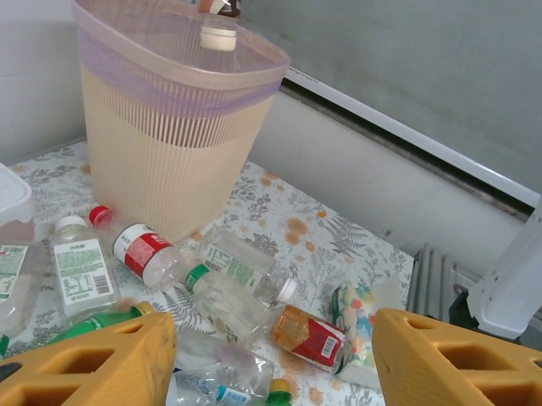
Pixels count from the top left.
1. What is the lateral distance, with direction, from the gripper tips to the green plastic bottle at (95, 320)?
Left by 191 millimetres
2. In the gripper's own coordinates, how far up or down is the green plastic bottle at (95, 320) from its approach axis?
Down by 198 millimetres
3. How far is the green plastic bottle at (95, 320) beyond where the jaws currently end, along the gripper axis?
198 millimetres
